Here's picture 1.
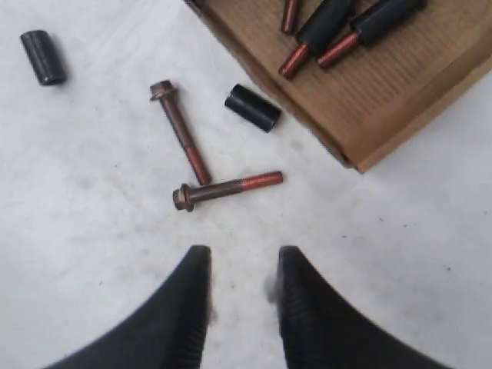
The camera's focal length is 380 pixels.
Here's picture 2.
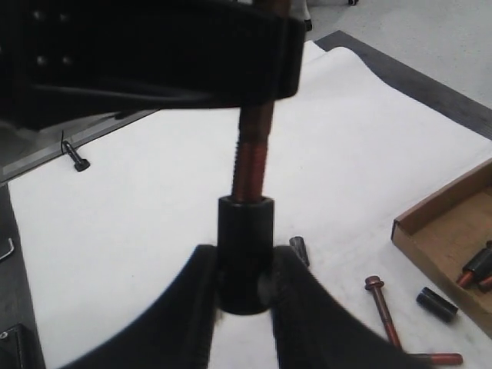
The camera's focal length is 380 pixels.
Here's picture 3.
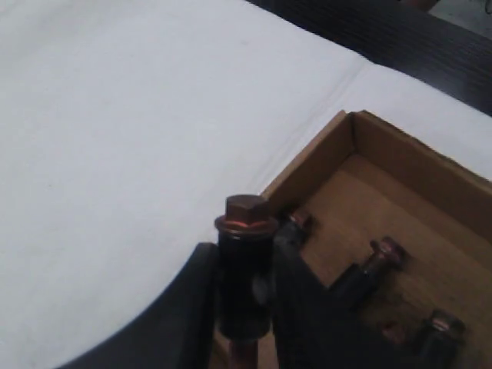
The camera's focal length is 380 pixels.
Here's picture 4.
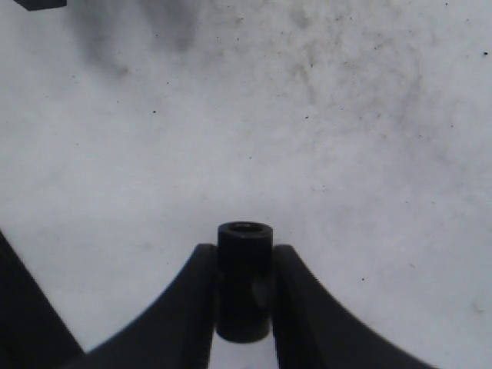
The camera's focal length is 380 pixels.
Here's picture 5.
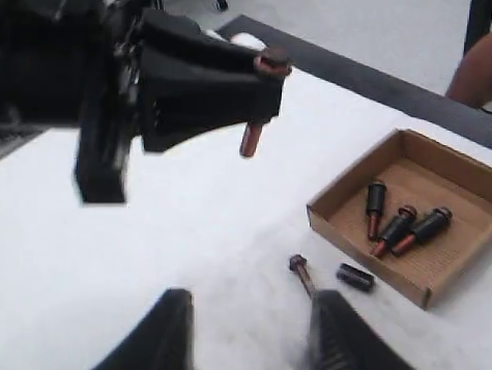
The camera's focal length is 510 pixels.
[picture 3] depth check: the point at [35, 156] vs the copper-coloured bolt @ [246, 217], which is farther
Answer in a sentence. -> The point at [35, 156] sits farther back.
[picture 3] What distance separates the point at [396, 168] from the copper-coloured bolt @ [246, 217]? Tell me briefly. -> Around 125 mm.
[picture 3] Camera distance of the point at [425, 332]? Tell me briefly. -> 169 mm or so.
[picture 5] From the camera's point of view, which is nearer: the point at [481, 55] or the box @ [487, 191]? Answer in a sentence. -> The box @ [487, 191] is closer to the camera.
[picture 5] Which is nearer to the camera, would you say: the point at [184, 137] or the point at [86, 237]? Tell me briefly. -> the point at [184, 137]
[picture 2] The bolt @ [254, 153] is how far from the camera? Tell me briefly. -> Depth: 107 mm.
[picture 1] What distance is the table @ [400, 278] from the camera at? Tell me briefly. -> Roughly 253 mm.
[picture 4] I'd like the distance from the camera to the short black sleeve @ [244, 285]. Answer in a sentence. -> It's about 107 mm away.
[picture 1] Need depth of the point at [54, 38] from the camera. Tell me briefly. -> Close to 261 mm.
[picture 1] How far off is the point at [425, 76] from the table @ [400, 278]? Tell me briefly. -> About 131 mm, straight-line.
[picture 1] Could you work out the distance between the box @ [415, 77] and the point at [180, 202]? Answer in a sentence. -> That's roughly 168 mm.
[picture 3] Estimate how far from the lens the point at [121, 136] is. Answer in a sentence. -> I'd say 274 mm.
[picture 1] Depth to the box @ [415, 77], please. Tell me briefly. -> Maybe 232 mm.
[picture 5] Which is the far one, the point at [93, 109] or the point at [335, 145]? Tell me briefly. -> Probably the point at [335, 145].
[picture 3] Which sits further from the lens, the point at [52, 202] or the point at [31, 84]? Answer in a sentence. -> I think the point at [31, 84].
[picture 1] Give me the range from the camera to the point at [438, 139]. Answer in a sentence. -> That's 238 mm.
